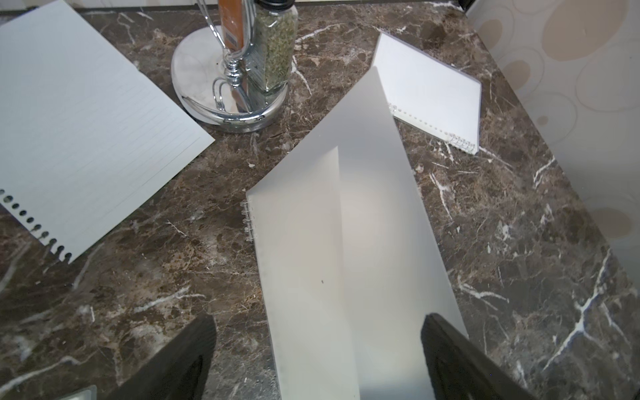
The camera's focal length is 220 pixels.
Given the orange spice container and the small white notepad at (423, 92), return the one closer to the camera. orange spice container
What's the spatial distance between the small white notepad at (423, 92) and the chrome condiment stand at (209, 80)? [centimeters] 32.7
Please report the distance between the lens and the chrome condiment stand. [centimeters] 27.2
